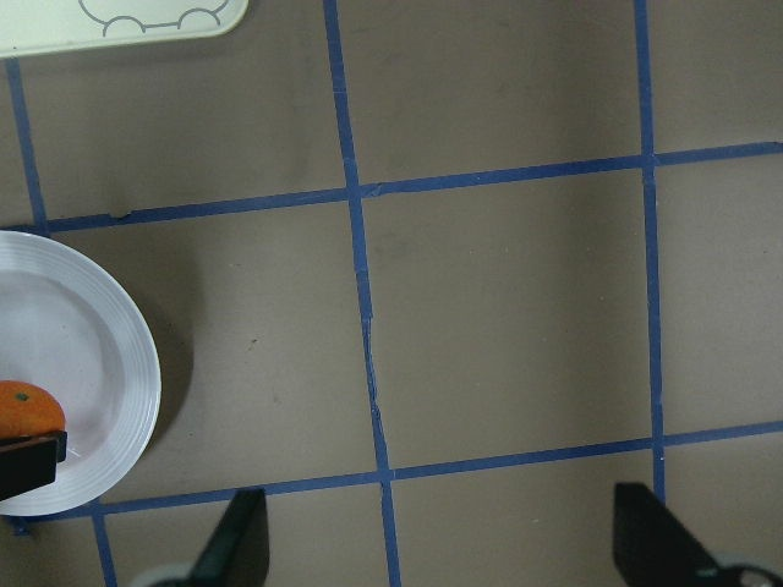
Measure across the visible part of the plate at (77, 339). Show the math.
True size ≈ 19.7 cm
Edge pixels: (80, 253), (80, 504)
Size in the image = 504 - 253 = 251 px
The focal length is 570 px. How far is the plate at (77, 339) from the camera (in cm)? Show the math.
Distance = focal length × true size / size in the image = 570 × 19.7 / 251 = 44.7 cm
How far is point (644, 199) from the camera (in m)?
0.461
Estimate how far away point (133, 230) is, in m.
0.448
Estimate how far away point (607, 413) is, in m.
0.487
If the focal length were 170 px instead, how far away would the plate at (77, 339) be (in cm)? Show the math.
Distance = focal length × true size / size in the image = 170 × 19.7 / 251 = 13.3 cm
